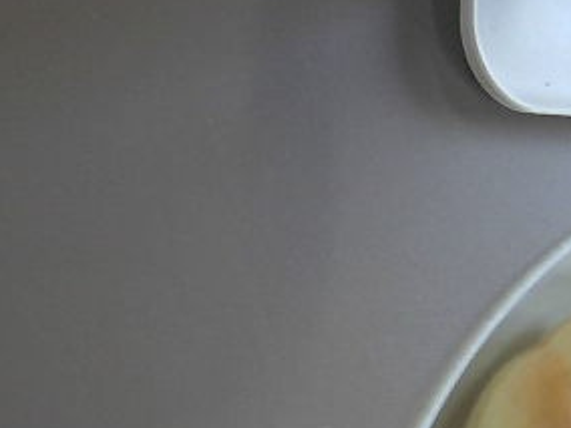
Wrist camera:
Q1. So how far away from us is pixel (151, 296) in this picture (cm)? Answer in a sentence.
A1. The camera is separated from pixel (151, 296) by 30.6 centimeters.

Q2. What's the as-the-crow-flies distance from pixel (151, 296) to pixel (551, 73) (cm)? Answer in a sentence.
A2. The Euclidean distance from pixel (151, 296) to pixel (551, 73) measures 19.4 centimeters.

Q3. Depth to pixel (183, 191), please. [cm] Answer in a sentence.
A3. Judging by eye, pixel (183, 191) is 31.3 centimeters from the camera.

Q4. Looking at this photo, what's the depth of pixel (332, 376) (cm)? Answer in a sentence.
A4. Pixel (332, 376) has a depth from the camera of 33.8 centimeters.

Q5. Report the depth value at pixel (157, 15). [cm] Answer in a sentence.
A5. Along the camera's viewing axis, pixel (157, 15) is 31.0 centimeters out.

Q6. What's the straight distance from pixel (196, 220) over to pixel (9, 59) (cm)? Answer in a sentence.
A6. A string stretched from pixel (196, 220) to pixel (9, 59) would measure 7.9 centimeters.

